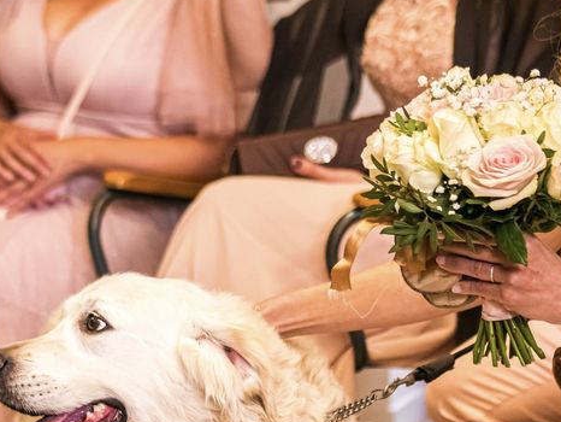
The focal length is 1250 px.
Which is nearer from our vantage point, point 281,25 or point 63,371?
point 63,371

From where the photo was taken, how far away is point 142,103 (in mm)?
3134

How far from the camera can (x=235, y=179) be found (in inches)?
104

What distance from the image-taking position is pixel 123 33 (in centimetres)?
316

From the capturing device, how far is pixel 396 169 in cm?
148

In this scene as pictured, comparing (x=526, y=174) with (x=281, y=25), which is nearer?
(x=526, y=174)

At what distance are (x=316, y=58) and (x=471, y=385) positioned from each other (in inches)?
42.6

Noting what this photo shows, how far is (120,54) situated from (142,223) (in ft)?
1.46

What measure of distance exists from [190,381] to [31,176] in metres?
1.37

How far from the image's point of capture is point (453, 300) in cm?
161

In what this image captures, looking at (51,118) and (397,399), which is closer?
(51,118)

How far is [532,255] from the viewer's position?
1.51 metres

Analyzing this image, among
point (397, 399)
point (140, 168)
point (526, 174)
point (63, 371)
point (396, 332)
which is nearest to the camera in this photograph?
point (526, 174)

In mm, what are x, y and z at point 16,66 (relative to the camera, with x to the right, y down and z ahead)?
(-688, -375, 3246)

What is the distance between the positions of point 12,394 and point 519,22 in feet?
4.70

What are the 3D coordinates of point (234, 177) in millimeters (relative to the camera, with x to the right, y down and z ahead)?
(-98, -70, 2659)

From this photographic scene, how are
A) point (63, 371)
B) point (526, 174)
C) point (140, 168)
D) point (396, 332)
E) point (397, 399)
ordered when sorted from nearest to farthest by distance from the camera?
point (526, 174), point (63, 371), point (396, 332), point (140, 168), point (397, 399)

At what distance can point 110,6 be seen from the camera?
321cm

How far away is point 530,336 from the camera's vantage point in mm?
1593

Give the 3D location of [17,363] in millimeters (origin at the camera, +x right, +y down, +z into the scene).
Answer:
(-372, 216, 1762)

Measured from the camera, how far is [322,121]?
3.03m

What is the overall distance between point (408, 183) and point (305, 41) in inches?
64.3

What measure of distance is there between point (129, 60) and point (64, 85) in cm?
19
